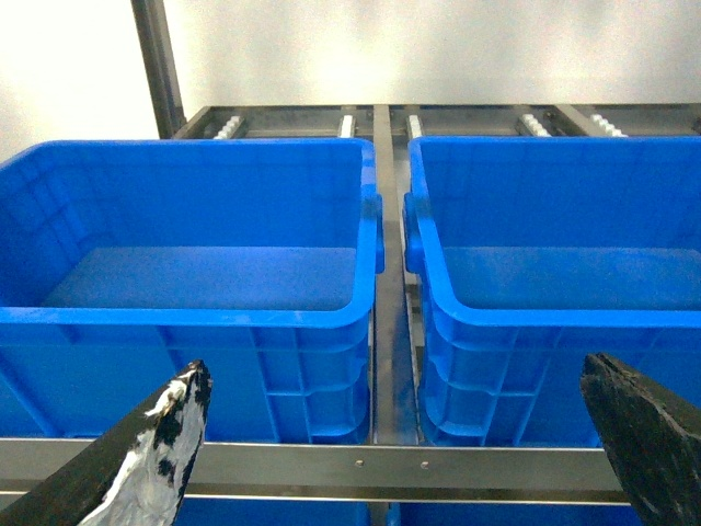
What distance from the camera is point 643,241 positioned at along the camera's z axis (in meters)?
0.607

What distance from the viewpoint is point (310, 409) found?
350 mm

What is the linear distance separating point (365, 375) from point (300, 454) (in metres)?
0.092

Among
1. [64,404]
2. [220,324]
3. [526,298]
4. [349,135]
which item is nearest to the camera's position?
[220,324]

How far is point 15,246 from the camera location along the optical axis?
1.676 feet

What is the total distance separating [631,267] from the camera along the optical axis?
0.582m

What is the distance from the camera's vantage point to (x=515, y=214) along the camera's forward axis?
1.919 feet

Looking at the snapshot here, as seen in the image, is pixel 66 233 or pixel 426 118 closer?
pixel 66 233

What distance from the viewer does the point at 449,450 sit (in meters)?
0.370

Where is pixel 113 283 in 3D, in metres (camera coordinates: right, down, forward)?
(-0.324, 0.014, 0.571)

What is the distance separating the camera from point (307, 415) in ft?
1.140

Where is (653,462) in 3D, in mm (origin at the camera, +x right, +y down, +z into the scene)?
(53, 35, 79)

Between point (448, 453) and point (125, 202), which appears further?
point (125, 202)

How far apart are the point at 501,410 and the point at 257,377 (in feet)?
0.615

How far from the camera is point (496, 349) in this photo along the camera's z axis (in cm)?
29.4

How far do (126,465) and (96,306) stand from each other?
553 millimetres

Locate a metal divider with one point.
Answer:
(383, 219)

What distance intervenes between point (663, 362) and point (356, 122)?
3.088 ft
